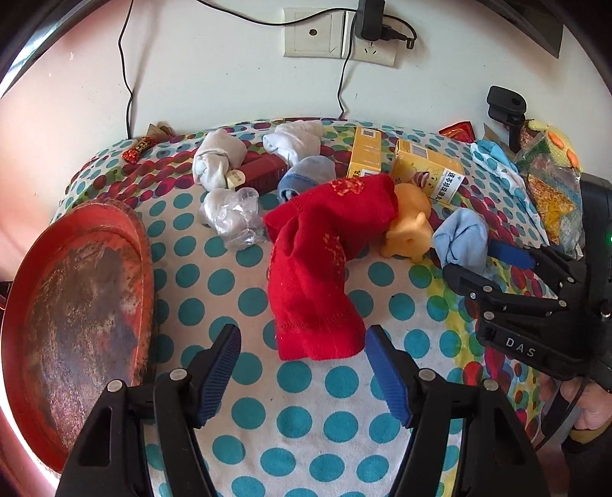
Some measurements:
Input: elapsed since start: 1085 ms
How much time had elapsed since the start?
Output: 1085 ms
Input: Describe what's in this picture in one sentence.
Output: A red sock-like cloth lies on a polka-dot covered surface among rolled-up socks, yellow boxes, an orange toy and a round red tray, with black gripper jaws in front and another gripper device at the right.
Input: If I'm looking through this camera, how far away is the spot at pixel (120,322), in m?
Output: 0.16m
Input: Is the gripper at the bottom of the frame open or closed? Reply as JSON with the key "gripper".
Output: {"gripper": "open"}
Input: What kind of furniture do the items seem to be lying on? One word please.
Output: Table
Input: Is the spot seen at (306,421) more remote from the camera than the spot at pixel (284,68)? True or false?
Output: false
